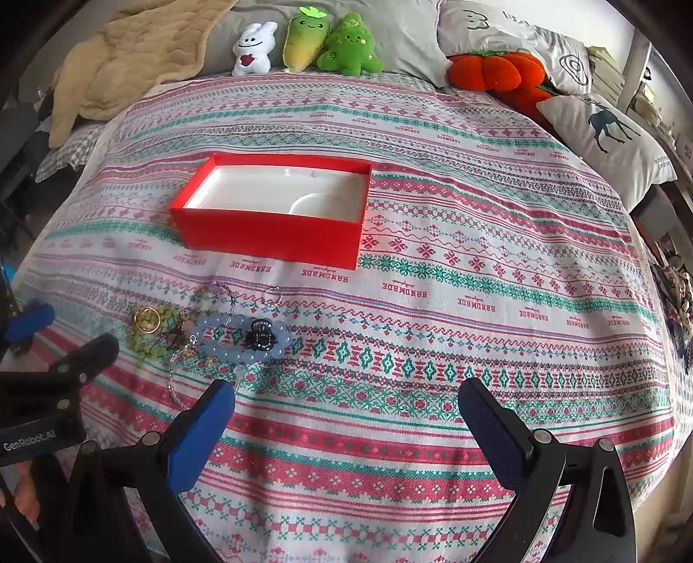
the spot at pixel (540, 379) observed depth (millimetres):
192
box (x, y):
(268, 234)
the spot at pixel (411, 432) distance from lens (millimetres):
169
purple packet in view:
no
